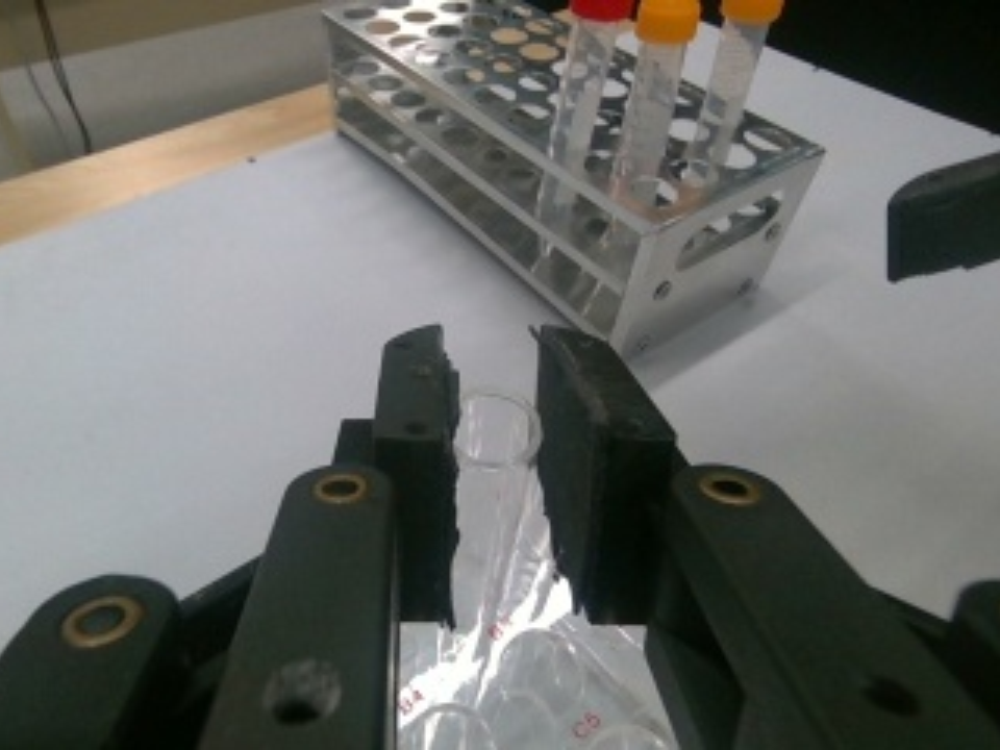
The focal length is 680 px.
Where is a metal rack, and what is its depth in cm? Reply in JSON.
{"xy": [698, 267], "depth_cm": 27.3}
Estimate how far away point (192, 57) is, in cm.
221.0
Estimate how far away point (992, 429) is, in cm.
26.7
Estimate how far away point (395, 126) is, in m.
0.375
